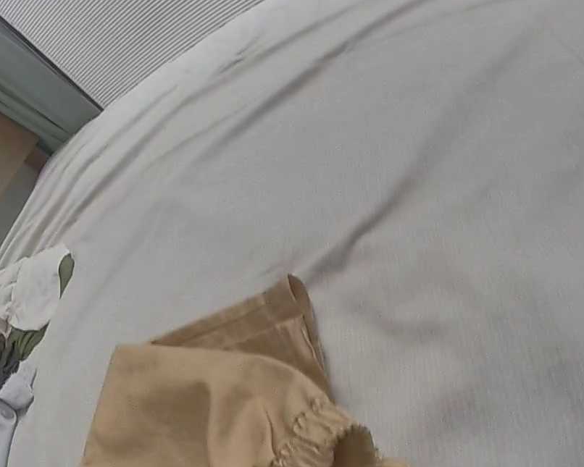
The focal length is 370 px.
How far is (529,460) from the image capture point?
0.125 metres

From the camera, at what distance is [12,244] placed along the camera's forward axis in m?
0.868

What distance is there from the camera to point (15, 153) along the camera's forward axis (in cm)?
118.0

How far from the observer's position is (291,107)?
0.435 m

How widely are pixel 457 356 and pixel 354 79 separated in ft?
1.069

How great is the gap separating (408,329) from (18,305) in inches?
23.59

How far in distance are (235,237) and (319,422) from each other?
225 mm

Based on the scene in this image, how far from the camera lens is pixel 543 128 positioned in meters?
0.241

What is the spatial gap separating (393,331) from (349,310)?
0.109 ft

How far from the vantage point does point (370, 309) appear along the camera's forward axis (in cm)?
21.8

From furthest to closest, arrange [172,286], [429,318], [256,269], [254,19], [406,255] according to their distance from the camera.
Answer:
[254,19] → [172,286] → [256,269] → [406,255] → [429,318]

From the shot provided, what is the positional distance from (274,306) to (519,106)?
0.236m

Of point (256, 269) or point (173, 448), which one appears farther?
point (256, 269)

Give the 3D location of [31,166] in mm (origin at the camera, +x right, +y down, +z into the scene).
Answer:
(-964, -303, 1264)

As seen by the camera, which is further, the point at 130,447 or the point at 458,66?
the point at 458,66

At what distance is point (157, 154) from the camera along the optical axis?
0.581 meters

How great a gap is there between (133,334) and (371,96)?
0.325 metres

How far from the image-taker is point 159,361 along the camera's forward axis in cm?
24.2

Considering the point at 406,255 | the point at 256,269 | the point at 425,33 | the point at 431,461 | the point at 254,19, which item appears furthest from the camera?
the point at 254,19

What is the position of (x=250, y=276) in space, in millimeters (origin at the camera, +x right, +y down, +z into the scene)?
(-33, 33, 293)

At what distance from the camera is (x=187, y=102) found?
65.9cm

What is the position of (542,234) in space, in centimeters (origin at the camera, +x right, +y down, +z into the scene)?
(13.9, -0.6, 19.2)
